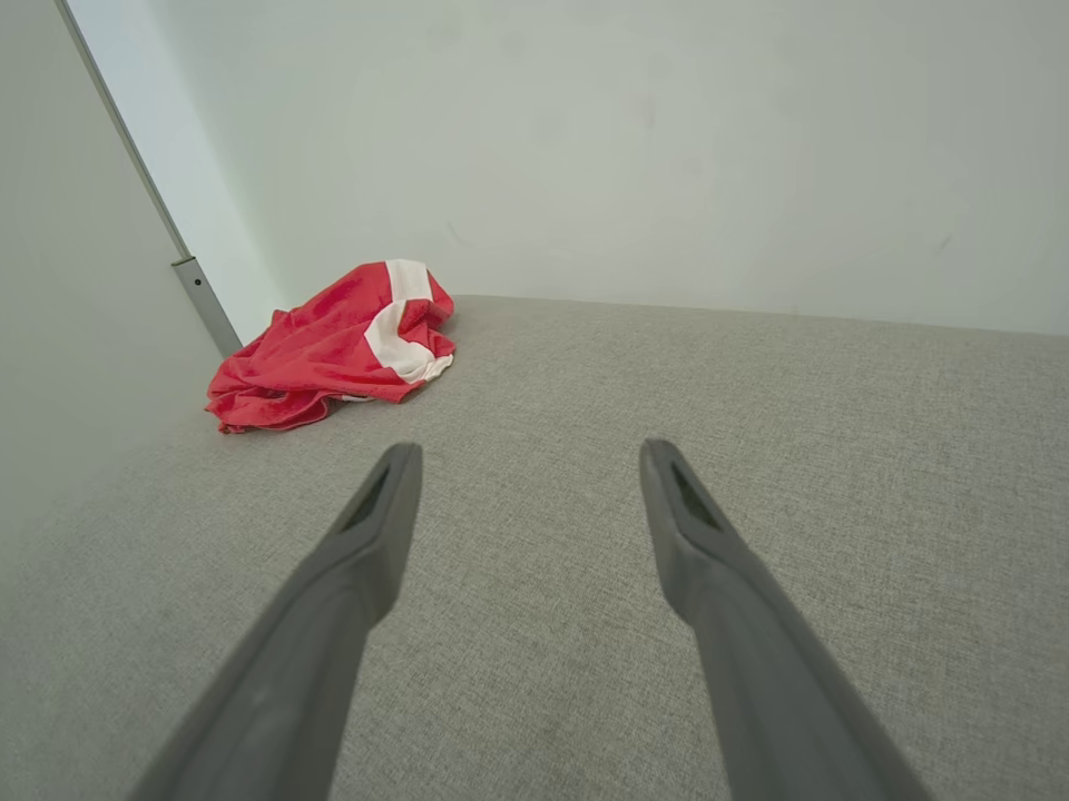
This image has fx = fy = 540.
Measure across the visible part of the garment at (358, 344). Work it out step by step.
Real size ≈ 22.4 cm
Opposite edges: (219, 420), (448, 296)
Apparent size = √((448 - 219)² + (420 - 296)²) = 260 px
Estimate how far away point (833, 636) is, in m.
0.176
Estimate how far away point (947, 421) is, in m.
0.247
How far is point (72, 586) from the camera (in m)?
0.305
